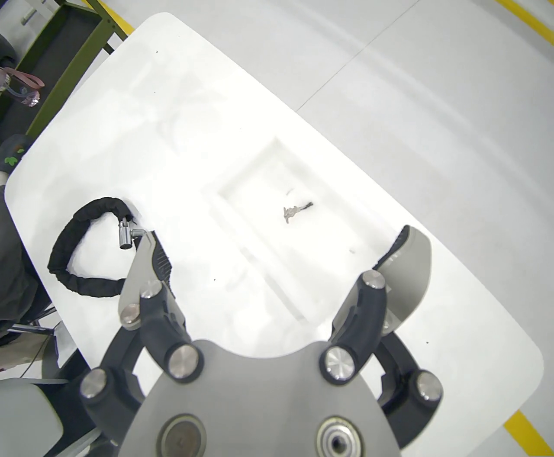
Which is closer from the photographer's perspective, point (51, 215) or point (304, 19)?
point (51, 215)

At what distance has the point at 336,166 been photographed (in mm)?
321

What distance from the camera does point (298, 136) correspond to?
1.125 feet

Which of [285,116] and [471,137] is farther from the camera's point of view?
[471,137]

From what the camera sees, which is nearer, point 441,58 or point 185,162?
point 185,162

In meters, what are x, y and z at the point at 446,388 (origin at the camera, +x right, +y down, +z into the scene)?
(0.251, 0.244, 0.262)

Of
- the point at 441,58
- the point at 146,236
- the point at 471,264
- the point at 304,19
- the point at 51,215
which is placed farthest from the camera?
the point at 304,19

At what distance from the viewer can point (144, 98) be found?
1.332ft

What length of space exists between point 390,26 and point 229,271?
55.69 inches

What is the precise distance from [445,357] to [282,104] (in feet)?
1.534

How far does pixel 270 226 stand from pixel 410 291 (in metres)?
0.249

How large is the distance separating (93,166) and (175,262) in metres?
0.271

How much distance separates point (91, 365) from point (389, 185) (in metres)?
1.076

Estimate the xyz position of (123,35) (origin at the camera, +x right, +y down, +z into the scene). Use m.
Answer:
(-0.569, -0.707, 0.742)

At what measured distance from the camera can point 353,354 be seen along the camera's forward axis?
61mm

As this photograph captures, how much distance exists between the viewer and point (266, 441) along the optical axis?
0.044m

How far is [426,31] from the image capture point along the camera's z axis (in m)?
0.948

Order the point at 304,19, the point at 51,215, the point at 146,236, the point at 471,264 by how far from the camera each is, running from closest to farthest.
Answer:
the point at 146,236, the point at 51,215, the point at 471,264, the point at 304,19

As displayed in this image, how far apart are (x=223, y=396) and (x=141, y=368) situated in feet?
1.386

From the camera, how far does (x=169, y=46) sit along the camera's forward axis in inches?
16.27

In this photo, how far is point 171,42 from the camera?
41.4cm

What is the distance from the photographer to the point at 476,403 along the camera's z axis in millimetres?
251

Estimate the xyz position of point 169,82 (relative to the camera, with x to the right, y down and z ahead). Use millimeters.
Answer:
(-200, -269, 401)
